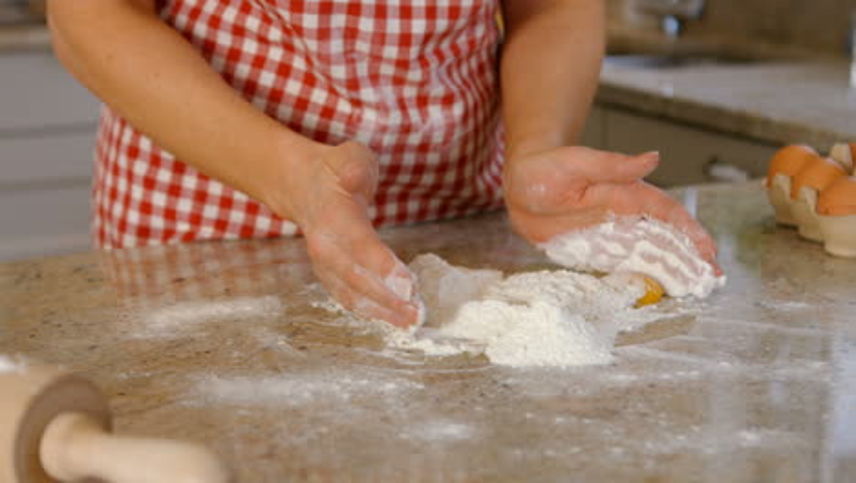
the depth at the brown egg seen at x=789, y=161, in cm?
173.2 cm.
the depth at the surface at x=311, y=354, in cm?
145.2 cm.
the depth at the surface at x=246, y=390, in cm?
138.5 cm.
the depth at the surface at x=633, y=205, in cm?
161.3 cm.
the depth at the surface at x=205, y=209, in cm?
185.9 cm.
